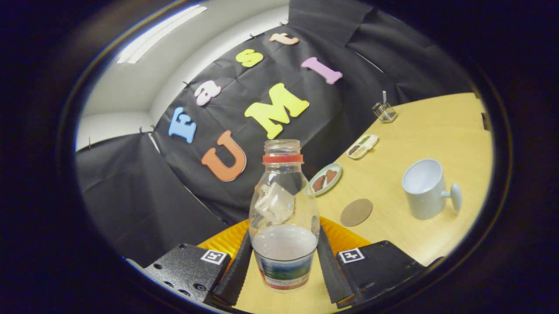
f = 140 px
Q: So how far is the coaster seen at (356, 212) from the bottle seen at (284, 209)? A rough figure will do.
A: 291mm.
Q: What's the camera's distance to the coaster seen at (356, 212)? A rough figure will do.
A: 299mm.
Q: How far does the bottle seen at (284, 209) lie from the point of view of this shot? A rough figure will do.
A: 94mm.
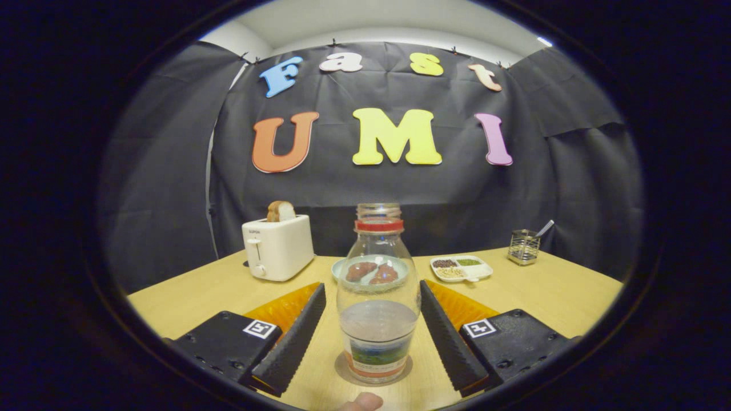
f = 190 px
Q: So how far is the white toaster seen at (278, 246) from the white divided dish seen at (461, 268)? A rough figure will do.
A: 437mm.
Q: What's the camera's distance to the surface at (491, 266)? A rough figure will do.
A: 410mm.
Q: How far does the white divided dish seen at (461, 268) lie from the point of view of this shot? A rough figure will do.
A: 409mm.
